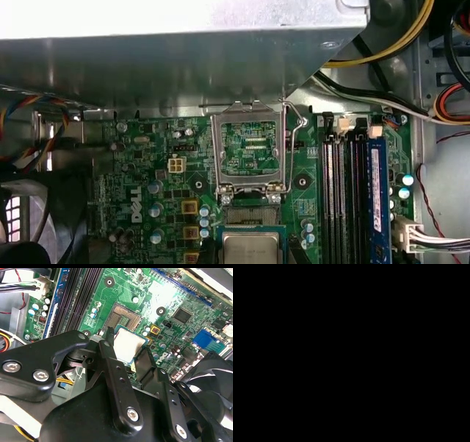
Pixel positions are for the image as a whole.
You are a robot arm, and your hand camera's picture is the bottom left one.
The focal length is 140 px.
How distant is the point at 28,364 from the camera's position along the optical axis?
0.213 feet

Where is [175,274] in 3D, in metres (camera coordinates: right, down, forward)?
(0.052, -0.069, 0.123)

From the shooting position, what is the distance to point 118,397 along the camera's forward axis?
6.7 cm

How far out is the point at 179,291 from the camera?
6.92 inches

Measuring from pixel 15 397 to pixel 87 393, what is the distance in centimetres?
3.0

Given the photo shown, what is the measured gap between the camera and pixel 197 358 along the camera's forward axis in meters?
0.191

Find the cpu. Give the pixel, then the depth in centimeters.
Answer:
(127, 345), 15.1 centimeters

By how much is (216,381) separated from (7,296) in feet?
0.914

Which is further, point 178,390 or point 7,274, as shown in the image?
point 7,274

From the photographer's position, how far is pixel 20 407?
0.057 metres

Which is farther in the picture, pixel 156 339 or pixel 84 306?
pixel 156 339

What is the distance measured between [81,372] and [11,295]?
140mm

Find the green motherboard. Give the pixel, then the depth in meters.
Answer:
(120, 290), 0.175 meters

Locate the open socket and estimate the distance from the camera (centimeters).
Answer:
(125,316), 19.1 centimeters

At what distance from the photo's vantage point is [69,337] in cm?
9.8

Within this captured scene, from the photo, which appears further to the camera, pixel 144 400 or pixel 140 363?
pixel 140 363

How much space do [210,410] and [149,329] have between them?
0.114 metres

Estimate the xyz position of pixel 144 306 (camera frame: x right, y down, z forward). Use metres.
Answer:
(0.036, -0.061, 0.186)

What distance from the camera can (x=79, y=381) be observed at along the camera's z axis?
0.209 metres

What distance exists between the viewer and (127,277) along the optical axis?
167mm
